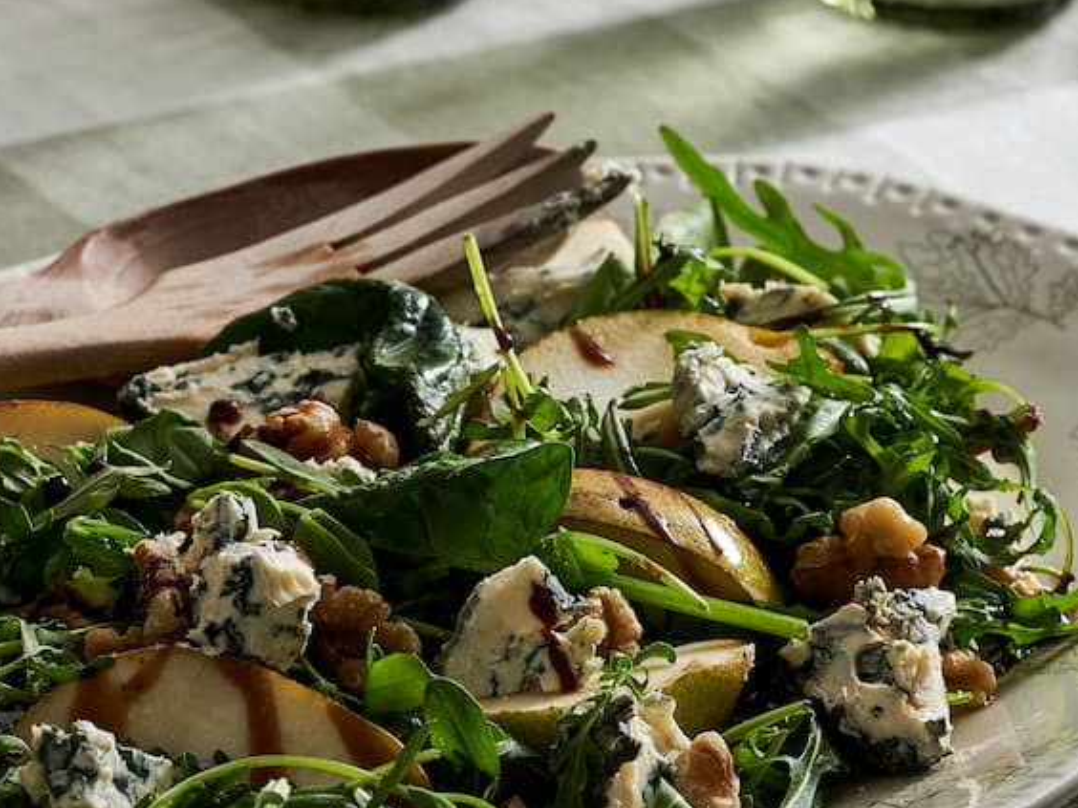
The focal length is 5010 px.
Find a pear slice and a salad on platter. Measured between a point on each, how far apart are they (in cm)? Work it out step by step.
Pear slice: at (216, 711), depth ≈ 76.3 cm
Salad on platter: at (362, 623), depth ≈ 78.7 cm
Gap across the image ≈ 2.5 cm
Depth gap = 78.7 - 76.3 = 2.4 cm
Distance = sqrt(gap across the image^2 + depth gap^2) = sqrt(2.5^2 + 2.4^2) = 3.5 cm
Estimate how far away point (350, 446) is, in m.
0.833
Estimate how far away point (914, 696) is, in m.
0.787
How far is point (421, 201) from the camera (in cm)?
94.3
